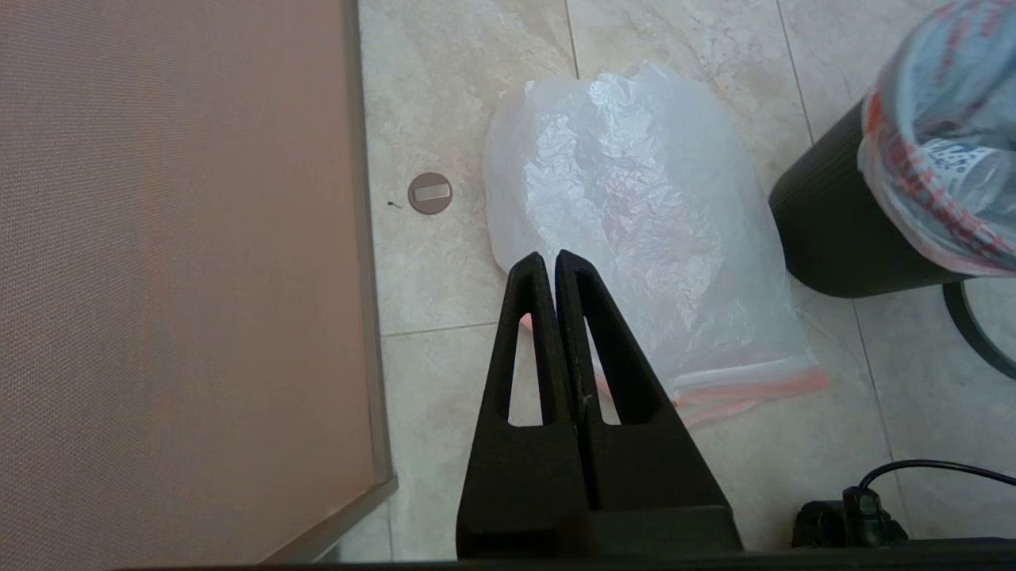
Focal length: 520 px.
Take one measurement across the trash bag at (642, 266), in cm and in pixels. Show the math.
Physical size ≈ 41.8 cm
Opposite edges: (582, 81), (694, 423)
Size in the image = √((694 − 582)² + (423 − 81)²) = 360 px
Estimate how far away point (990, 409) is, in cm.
63.5
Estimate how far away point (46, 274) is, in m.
0.228
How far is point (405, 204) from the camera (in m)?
0.696
